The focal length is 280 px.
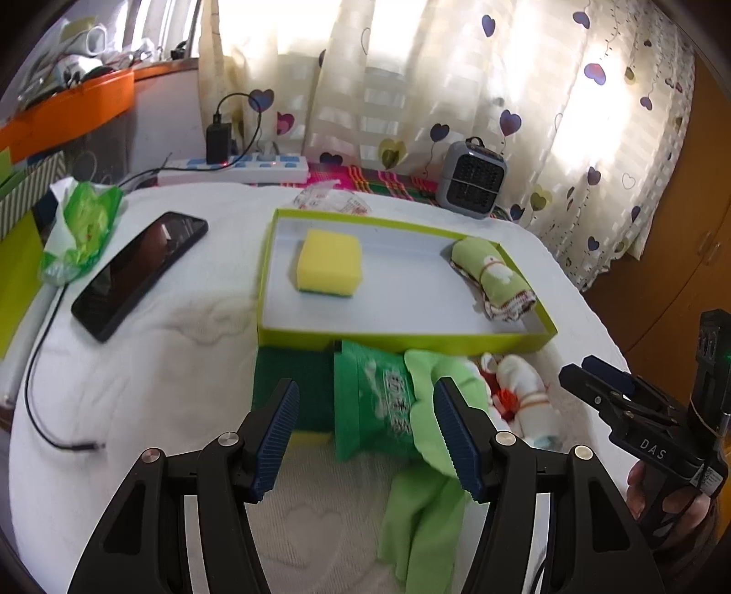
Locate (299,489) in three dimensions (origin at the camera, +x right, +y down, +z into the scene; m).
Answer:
(-0.038, 0.104, 0.137)

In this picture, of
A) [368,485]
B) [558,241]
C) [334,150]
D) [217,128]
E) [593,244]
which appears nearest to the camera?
[368,485]

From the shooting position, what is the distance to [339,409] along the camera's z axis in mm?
144

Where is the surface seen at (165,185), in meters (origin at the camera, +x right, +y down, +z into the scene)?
(-0.315, -0.197, 0.329)

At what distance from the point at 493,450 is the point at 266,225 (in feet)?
0.978

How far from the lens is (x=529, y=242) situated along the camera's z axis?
46.8cm

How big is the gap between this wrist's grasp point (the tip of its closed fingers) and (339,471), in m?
0.068

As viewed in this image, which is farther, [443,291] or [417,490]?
[443,291]

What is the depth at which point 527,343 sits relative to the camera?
9.38 inches

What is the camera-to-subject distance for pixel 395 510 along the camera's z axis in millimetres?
131

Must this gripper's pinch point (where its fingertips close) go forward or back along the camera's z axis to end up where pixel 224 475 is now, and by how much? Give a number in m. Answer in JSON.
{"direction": "back", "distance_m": 0.073}

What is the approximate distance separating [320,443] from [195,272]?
0.185 meters

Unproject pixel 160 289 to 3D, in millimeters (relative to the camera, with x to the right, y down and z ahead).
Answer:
(-181, -19, 201)

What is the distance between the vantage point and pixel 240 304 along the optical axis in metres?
0.215

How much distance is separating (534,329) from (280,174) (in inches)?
16.36

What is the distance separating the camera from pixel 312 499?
0.135 meters

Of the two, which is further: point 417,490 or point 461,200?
point 461,200

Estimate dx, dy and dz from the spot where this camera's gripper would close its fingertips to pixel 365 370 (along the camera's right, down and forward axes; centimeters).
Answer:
(0.1, 0.1, 3.4)

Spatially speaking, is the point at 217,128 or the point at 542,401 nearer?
the point at 542,401

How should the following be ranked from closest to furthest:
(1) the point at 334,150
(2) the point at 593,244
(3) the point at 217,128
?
(3) the point at 217,128
(1) the point at 334,150
(2) the point at 593,244

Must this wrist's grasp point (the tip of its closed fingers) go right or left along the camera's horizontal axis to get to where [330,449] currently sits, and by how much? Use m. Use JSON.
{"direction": "left", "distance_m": 0.021}

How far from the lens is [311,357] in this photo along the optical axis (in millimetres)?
171

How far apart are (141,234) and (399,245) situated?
29.1cm

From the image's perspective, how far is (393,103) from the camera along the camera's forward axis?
420 millimetres

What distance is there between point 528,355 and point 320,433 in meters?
0.228

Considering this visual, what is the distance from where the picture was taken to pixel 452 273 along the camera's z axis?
0.308 m

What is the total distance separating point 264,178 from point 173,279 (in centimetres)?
25.2
